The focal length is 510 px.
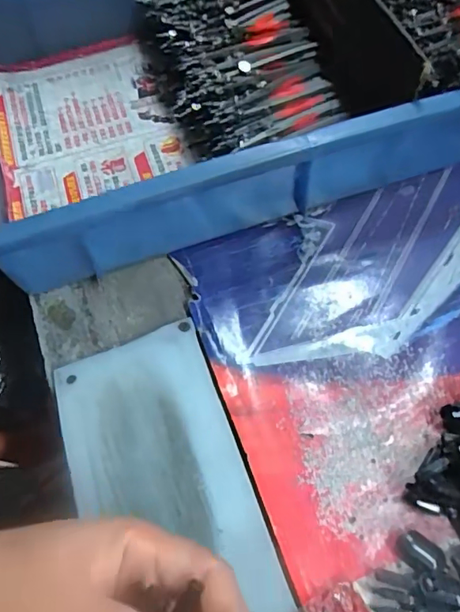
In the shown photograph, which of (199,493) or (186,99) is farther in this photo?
(186,99)

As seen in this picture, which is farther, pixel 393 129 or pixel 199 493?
pixel 393 129

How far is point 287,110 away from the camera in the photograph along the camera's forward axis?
14.57 inches

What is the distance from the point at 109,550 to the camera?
0.203 metres

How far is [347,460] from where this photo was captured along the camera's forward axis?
288 millimetres

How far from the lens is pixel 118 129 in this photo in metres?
0.442

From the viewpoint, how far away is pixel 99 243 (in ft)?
1.072

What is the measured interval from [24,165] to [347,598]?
15.17 inches

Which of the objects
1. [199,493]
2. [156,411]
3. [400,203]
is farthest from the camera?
[400,203]

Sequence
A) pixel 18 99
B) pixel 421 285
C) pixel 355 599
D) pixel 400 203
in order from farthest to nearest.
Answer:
pixel 18 99
pixel 400 203
pixel 421 285
pixel 355 599

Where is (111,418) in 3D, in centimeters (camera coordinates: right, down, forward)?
(-7.0, 6.8, 30.8)

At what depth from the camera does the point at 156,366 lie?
322 millimetres

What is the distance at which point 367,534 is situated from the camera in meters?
0.269

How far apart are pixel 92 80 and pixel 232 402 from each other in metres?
0.342

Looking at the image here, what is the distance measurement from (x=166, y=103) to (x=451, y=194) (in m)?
0.248

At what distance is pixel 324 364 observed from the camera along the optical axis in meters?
0.321

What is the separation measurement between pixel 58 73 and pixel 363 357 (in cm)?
38.8

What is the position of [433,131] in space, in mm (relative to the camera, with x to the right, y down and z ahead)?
(136, -116, 337)

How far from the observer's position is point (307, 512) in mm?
276

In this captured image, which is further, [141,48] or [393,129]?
[141,48]

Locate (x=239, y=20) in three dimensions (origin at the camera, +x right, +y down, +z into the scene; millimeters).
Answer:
(8, -224, 406)

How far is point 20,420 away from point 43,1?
1.286ft

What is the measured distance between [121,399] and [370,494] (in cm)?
15.5
